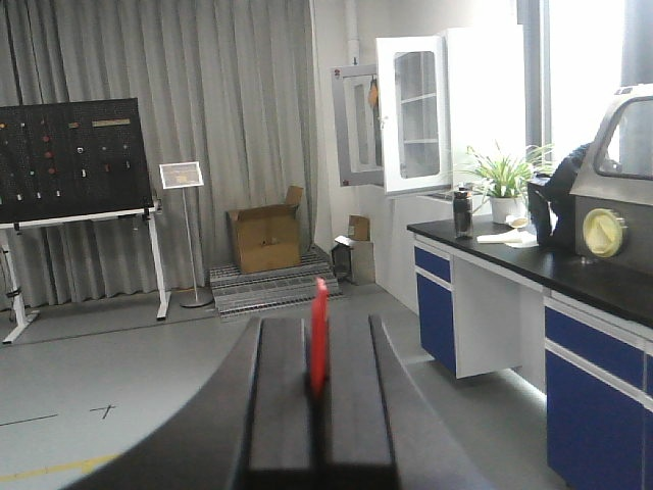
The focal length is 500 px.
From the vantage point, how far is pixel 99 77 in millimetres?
3990

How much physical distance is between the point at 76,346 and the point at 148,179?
1.20 metres

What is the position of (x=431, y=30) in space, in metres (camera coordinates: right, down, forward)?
(0.852, -1.417, 3.681)

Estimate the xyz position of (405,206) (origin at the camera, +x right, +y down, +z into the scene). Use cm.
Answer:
(60.7, -11.7, 333.5)

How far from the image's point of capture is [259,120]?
4.34 meters

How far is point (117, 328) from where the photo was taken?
3543mm

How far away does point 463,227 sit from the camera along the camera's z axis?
2.17 metres

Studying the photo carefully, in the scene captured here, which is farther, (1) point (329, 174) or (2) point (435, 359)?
(1) point (329, 174)

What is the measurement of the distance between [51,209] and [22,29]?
1500 millimetres

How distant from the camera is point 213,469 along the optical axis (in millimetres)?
66

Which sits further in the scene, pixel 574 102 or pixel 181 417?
pixel 574 102

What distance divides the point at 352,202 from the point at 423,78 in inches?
79.18

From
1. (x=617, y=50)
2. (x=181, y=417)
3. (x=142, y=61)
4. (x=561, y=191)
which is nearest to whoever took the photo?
(x=181, y=417)

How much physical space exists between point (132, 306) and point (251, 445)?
421.1 cm

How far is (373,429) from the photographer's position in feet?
0.25

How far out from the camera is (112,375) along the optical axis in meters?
2.81

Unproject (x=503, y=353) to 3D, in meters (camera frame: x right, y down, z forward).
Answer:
(0.863, 0.590, 2.307)

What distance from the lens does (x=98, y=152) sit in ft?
11.31

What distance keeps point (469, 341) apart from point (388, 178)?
875 mm

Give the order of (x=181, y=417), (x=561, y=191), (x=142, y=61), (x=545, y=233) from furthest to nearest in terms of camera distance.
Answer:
(x=142, y=61), (x=545, y=233), (x=561, y=191), (x=181, y=417)

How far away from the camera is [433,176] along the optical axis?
2.63 meters

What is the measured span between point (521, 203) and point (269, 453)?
242.8cm

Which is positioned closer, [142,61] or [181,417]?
[181,417]
